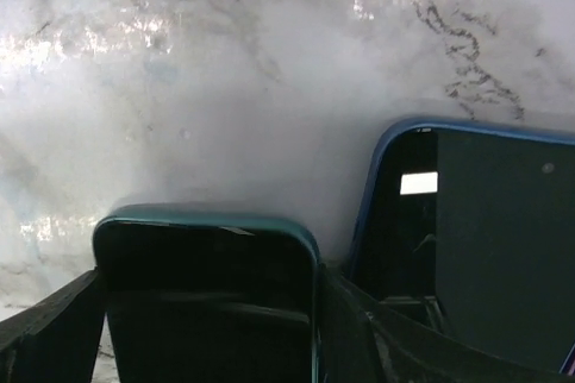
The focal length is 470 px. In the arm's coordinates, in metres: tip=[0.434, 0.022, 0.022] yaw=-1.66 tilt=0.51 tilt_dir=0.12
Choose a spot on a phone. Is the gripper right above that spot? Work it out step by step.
Phone: pixel (211, 320)
Going straight down, the gripper lands at: (210, 280)
Error right in the image ≈ 0.001 m
Error up in the image ≈ -0.012 m
Image right, in the arm's axes = (cos(yaw), sin(yaw)) = (cos(-1.66), sin(-1.66)) = (-0.089, -0.996)
Image up, in the arm's axes = (-sin(yaw), cos(yaw)) = (0.996, -0.089)
Move = error right × image right + error up × image up = 0.001 × (-0.089, -0.996) + (-0.012) × (0.996, -0.089) = (-0.012, 0.000) m
Goal = tip + move = (0.434, 0.022) + (-0.012, 0.000) = (0.422, 0.022) m
Distance to move = √((-0.012)² + 0.000²) = 0.012 m
Lined up (within 0.02 m)? 0.012 < 0.02, so yes
